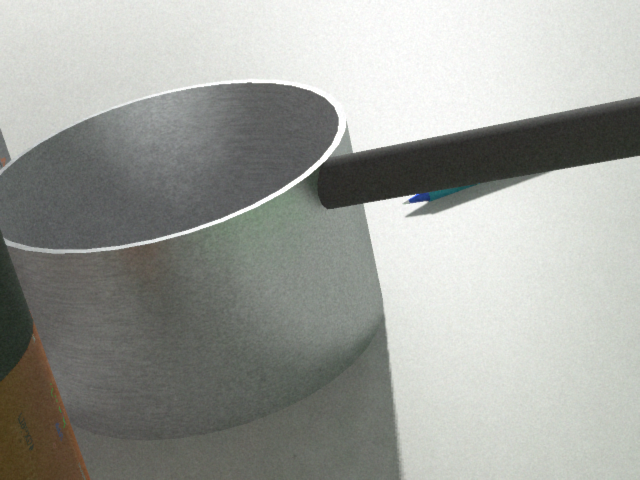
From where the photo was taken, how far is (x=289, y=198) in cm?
62.3

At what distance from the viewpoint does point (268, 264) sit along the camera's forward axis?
625mm

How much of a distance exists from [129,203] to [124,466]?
0.172 metres

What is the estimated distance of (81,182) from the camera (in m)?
0.753

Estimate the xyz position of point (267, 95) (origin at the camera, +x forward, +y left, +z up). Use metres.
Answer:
(0.740, 0.026, 0.070)

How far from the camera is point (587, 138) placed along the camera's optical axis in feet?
1.856

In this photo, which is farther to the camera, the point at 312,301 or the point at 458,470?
the point at 312,301

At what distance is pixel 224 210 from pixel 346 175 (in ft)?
0.544

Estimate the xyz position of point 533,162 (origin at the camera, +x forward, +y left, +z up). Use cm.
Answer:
(58.2, -8.2, 3.0)

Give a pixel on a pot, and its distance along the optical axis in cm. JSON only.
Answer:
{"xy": [243, 274], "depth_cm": 62.1}

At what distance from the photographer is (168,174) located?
2.531ft

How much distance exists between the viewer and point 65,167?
745 millimetres

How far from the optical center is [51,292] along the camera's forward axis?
632mm

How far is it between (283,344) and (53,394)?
21.6 cm

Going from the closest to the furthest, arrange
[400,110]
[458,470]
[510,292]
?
[458,470] → [510,292] → [400,110]

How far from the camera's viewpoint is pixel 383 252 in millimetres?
760

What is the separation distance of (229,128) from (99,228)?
8.3 centimetres
